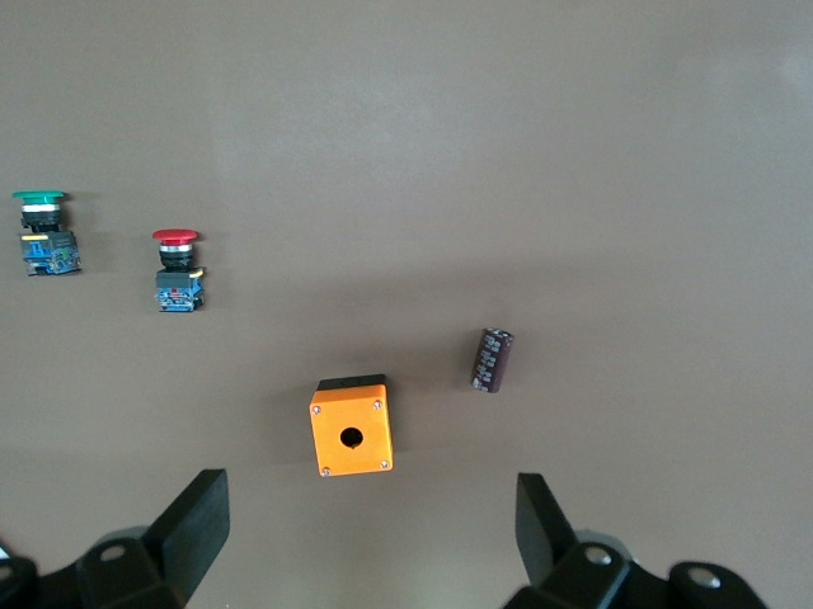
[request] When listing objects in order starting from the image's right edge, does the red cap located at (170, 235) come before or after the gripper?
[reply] after
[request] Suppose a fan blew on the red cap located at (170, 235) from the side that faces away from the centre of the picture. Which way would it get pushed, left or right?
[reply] right
